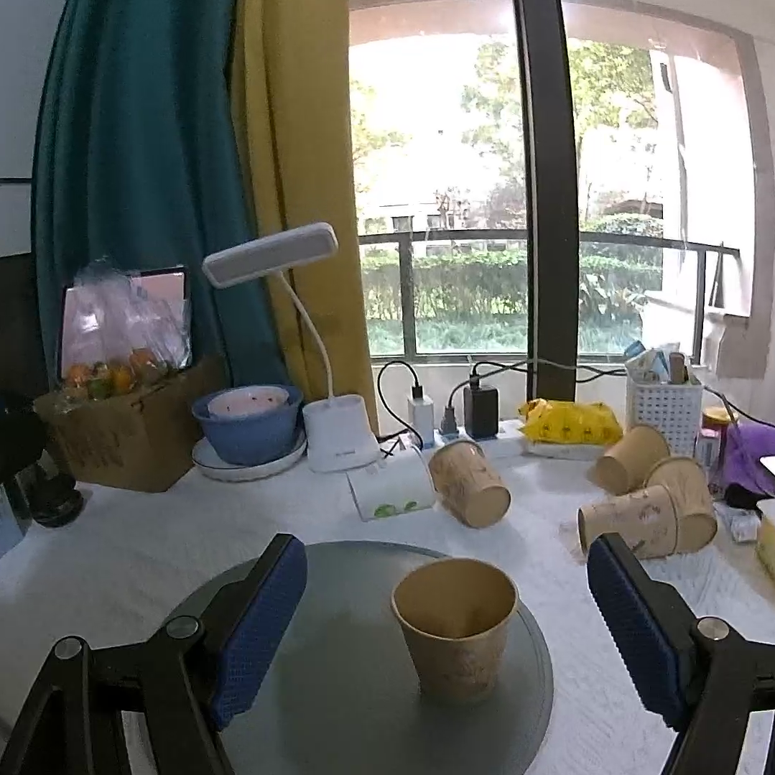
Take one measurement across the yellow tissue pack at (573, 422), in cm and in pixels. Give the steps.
Actual size ~ 13.1 cm
Endpoints: (525, 419), (620, 426)
Apparent size = sqrt((620 - 525)**2 + (426 - 419)**2) = 95 px
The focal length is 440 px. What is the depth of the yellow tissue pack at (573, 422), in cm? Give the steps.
Depth = focal length * actual size / apparent size = 440 * 13.1 / 95 = 60.7 cm
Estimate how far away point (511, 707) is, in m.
0.24
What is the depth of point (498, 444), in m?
0.60
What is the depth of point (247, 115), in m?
0.39
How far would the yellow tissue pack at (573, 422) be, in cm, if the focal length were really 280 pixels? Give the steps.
Depth = focal length * actual size / apparent size = 280 * 13.1 / 95 = 38.6 cm
